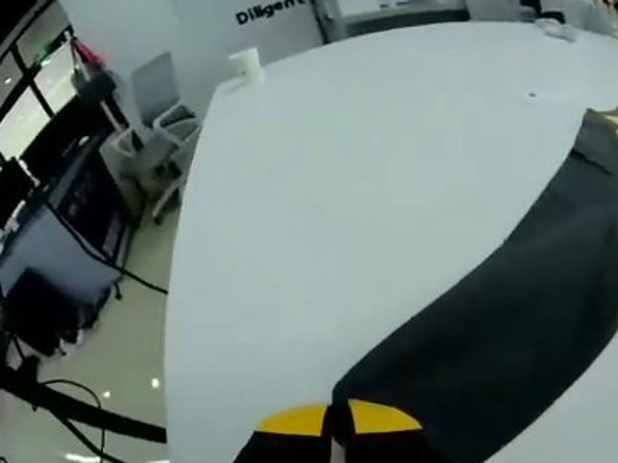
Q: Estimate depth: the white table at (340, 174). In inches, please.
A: ~11.4 in
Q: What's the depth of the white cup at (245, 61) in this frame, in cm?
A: ~60.3 cm
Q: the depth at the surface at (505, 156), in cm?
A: ~23.8 cm
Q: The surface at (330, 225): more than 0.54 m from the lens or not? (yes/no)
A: No
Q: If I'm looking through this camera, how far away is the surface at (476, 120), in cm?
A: ~29.0 cm
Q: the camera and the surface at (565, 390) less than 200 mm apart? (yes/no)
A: Yes
